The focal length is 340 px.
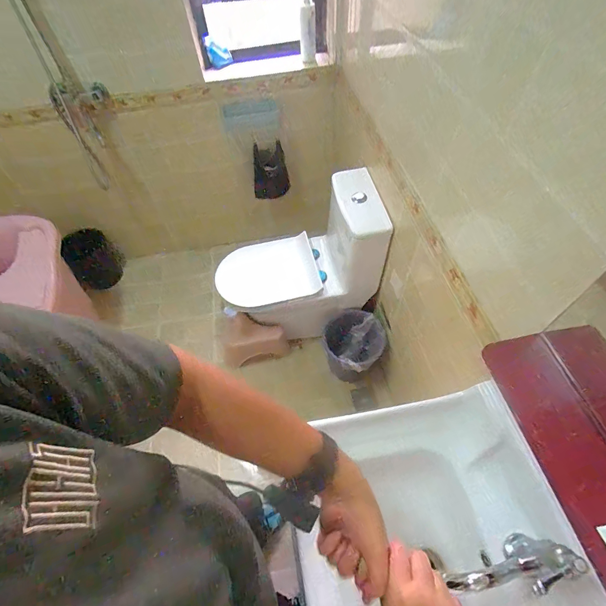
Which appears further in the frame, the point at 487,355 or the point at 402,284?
the point at 402,284

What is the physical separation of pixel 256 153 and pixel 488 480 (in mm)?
1214

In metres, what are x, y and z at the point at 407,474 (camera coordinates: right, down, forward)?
(0.230, 0.376, 0.746)

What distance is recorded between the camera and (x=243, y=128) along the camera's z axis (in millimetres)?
1158

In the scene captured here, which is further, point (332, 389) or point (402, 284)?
point (332, 389)

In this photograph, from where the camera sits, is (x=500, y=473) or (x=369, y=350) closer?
(x=500, y=473)

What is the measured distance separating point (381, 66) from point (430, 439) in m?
1.047

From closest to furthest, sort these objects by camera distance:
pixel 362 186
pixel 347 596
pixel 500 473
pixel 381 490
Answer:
1. pixel 347 596
2. pixel 500 473
3. pixel 381 490
4. pixel 362 186

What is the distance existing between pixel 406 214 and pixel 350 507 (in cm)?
97.8

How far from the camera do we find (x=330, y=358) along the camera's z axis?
1536 millimetres

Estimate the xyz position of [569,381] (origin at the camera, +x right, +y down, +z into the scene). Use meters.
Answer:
(0.415, 0.123, 0.530)

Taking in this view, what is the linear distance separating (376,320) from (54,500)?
1.336 m

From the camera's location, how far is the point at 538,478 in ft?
2.132

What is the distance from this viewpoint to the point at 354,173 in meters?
1.257

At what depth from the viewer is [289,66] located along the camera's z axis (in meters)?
1.392

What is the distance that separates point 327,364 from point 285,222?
28.01 inches

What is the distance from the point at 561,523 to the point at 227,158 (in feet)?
4.345

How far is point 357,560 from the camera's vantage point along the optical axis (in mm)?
429

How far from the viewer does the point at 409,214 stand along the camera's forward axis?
3.854ft

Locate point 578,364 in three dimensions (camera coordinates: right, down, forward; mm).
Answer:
(440, 98, 543)

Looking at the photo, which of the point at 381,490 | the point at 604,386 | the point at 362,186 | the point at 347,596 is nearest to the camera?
the point at 604,386

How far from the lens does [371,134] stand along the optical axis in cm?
119.0

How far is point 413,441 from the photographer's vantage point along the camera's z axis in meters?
0.745
